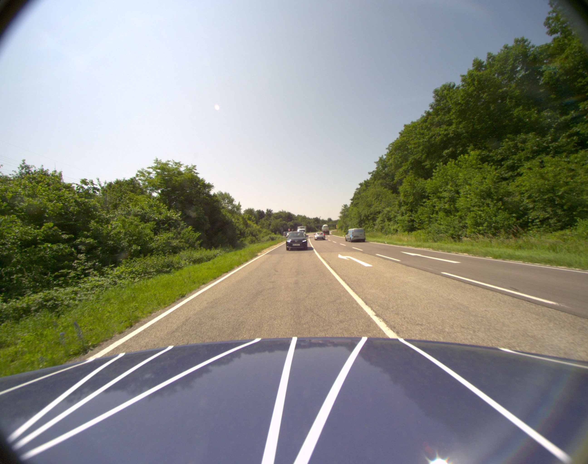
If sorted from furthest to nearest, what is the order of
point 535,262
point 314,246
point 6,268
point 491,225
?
point 314,246
point 491,225
point 535,262
point 6,268

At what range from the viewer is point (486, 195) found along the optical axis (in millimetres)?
14623

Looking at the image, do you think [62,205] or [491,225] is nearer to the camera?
[62,205]

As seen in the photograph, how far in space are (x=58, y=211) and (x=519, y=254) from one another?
2030cm

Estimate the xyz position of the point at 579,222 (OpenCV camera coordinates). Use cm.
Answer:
(1441, -60, 1047)

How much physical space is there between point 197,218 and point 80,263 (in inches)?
440

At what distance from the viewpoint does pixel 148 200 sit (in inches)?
664

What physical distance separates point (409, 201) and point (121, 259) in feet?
82.2

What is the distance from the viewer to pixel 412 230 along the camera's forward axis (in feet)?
83.1

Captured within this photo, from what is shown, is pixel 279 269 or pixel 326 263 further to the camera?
pixel 326 263

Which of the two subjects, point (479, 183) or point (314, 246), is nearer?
point (479, 183)

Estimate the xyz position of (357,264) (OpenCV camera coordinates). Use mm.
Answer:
(3072, 1467, 10170)

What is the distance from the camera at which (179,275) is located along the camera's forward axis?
27.1ft

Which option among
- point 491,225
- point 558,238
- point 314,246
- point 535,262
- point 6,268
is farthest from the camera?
point 314,246

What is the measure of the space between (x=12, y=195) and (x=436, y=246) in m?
23.1

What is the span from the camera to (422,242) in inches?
804

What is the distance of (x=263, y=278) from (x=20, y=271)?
22.9 feet

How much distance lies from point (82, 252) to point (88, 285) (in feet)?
7.00

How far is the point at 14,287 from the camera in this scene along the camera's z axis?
547 cm

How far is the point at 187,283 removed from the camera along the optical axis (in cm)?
685

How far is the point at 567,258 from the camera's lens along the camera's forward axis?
323 inches

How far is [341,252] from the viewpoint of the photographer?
1585cm

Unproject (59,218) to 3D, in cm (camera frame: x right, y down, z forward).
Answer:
(-952, -63, 834)
